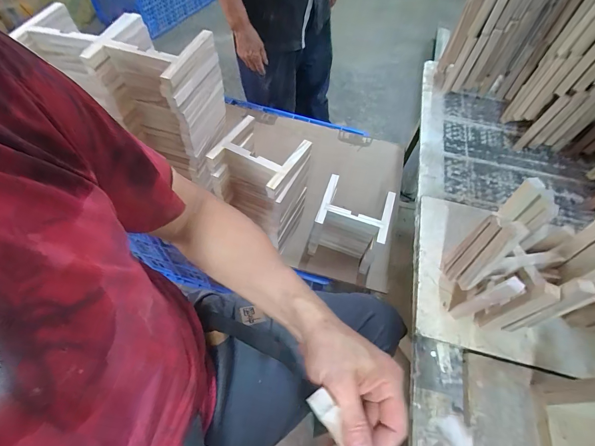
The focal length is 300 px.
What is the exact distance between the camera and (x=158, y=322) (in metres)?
0.283

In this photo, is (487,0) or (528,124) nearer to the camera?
(487,0)

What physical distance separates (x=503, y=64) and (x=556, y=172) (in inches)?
11.74

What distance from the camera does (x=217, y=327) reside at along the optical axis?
17.39 inches

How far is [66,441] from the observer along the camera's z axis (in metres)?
0.188

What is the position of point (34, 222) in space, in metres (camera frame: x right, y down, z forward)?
(-0.147, 0.000, 0.170)

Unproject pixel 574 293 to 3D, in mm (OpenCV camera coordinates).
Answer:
(317, 81, 348)

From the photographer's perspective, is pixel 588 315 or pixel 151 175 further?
pixel 588 315

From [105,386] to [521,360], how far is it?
56.5 cm

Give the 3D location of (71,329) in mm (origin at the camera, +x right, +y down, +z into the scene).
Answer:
(-135, 63, 182)

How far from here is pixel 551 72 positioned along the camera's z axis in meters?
0.637

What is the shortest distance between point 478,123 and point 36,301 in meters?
0.921

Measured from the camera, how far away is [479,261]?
43.3cm

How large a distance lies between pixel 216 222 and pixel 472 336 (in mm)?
442

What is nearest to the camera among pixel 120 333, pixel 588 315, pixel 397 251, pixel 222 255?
pixel 120 333

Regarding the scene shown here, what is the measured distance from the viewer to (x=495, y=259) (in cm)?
40.5

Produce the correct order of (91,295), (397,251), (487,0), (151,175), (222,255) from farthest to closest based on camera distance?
(397,251)
(487,0)
(222,255)
(151,175)
(91,295)

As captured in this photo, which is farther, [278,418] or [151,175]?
[278,418]

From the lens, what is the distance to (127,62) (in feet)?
1.671

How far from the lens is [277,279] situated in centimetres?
33.2

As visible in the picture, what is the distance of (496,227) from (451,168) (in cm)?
35.1

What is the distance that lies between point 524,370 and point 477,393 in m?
0.089

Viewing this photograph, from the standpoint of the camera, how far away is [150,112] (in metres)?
0.587
